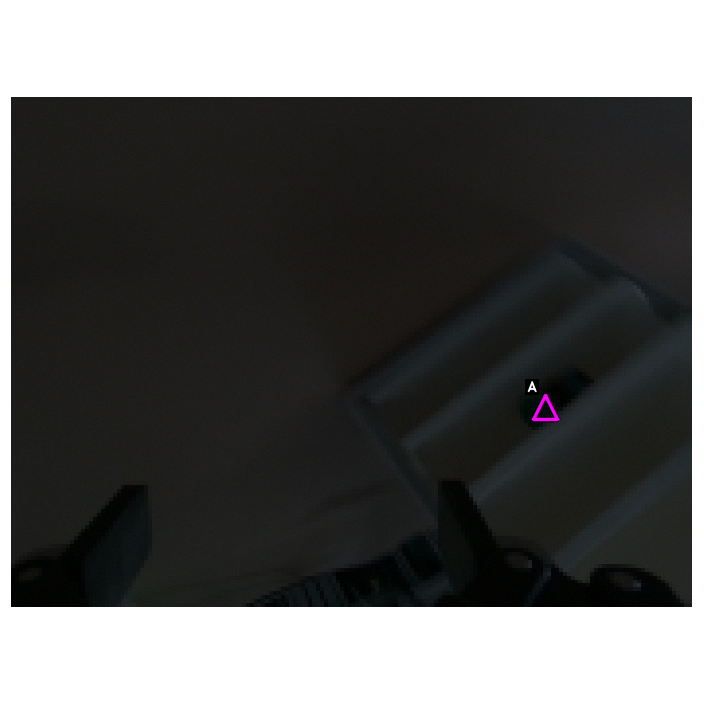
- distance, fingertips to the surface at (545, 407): 15 inches.
